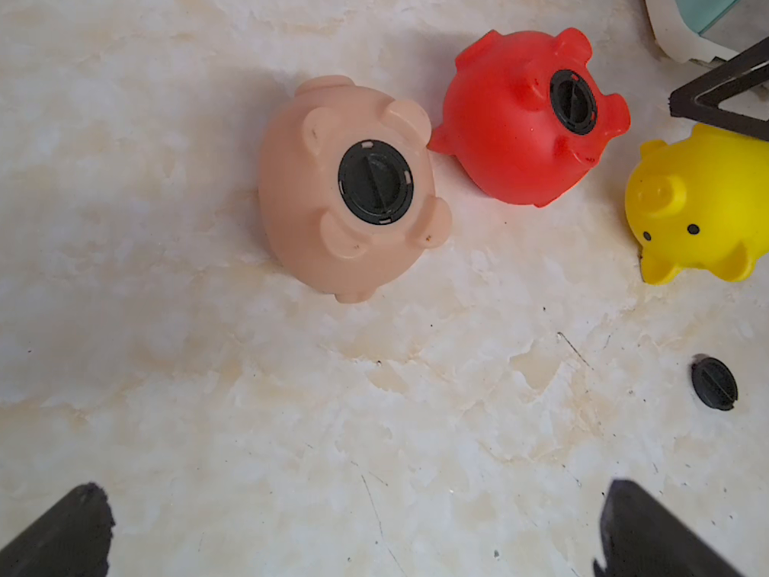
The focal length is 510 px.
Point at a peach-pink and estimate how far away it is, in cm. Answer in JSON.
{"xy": [349, 190], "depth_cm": 26.3}
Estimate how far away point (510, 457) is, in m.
0.333
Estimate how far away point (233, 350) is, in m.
0.309
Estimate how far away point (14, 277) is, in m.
0.290
